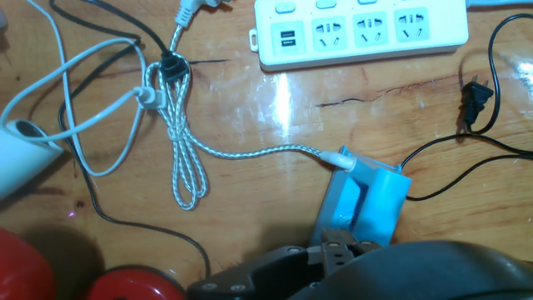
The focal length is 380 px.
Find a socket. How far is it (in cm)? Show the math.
Pixel: (371, 32)
Edges: (354, 31), (387, 27)
Apparent size = sqrt((387 - 354)^2 + (31 - 27)^2) = 33 px
True size: about 3.4 cm
Depth = focal length * true size / apparent size = 380 * 3.4 / 33 = 39.2 cm
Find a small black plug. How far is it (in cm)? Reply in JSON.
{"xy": [476, 92], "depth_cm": 39.6}
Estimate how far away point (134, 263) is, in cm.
41.7
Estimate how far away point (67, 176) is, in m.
0.419
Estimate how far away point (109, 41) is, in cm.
41.6
